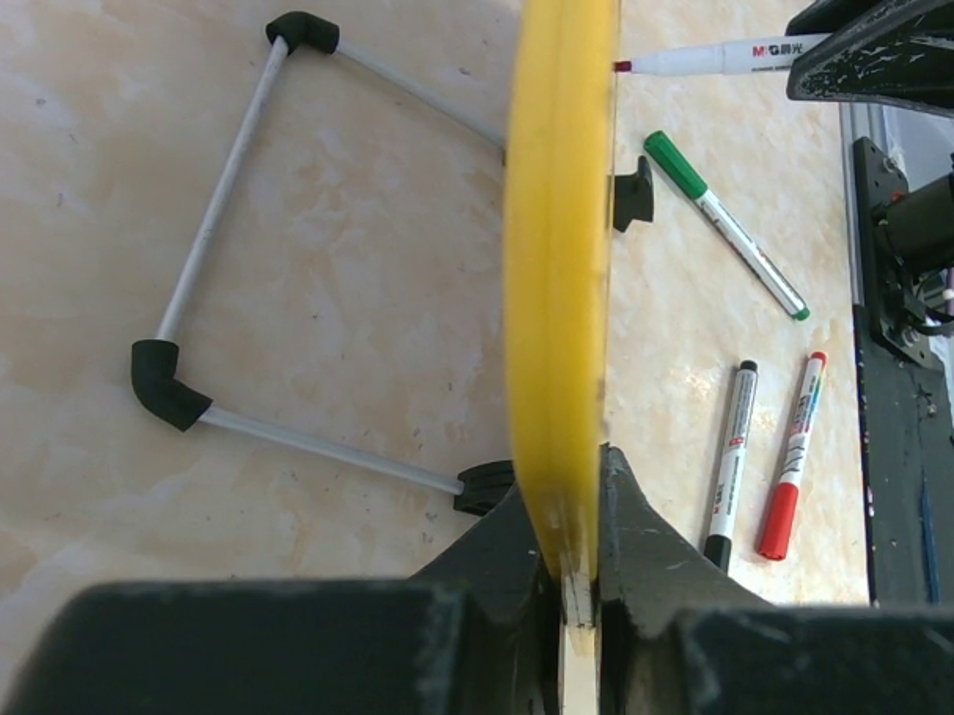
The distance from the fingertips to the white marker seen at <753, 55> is 15 cm.
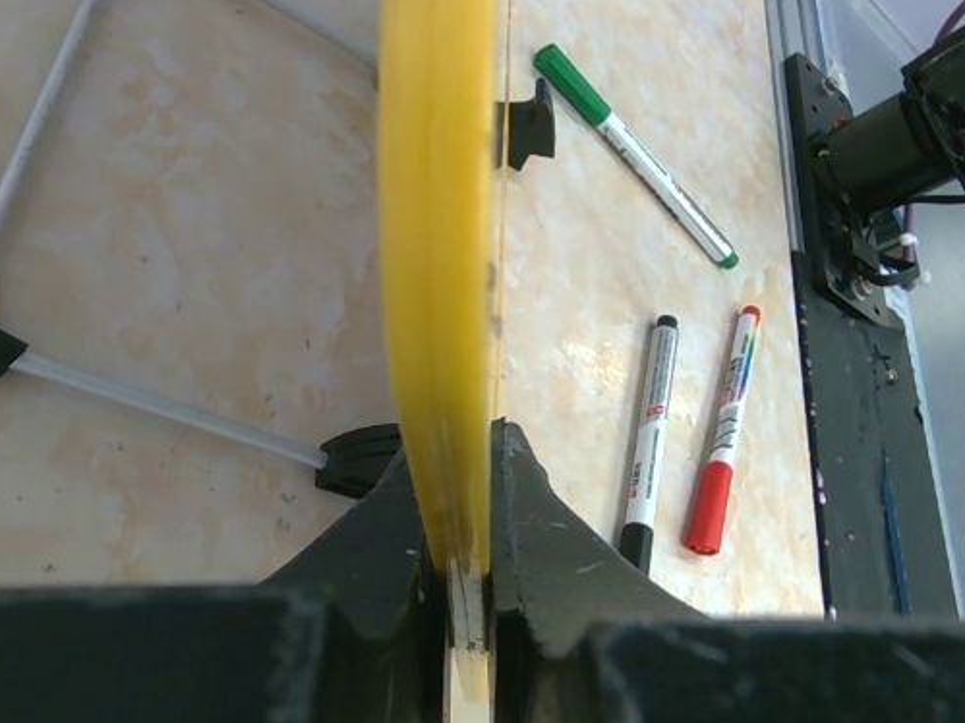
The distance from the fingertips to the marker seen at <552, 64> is 26 cm.
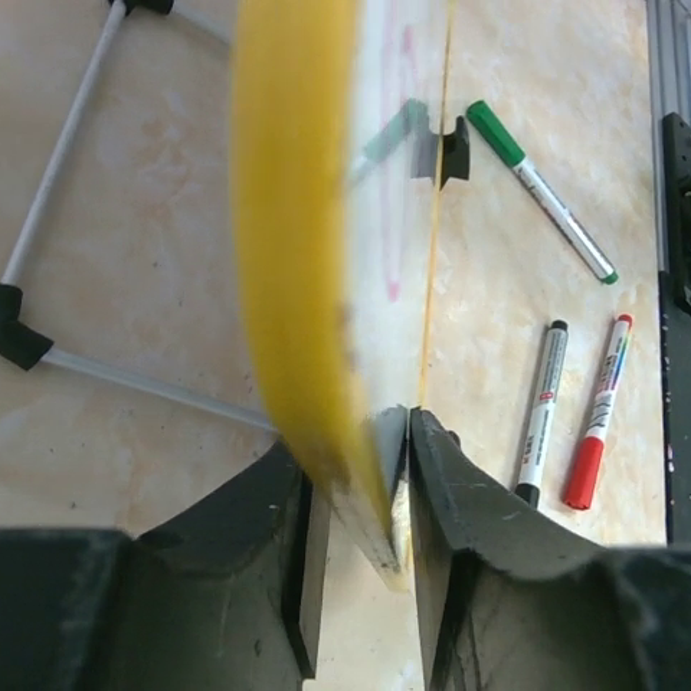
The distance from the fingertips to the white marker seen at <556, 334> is 21 cm.
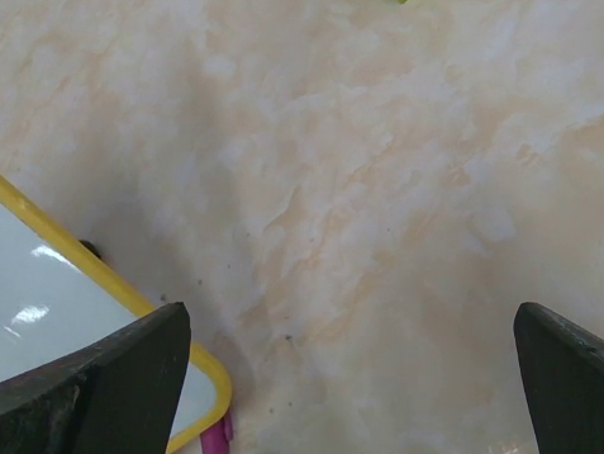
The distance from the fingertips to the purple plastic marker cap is 13 cm.
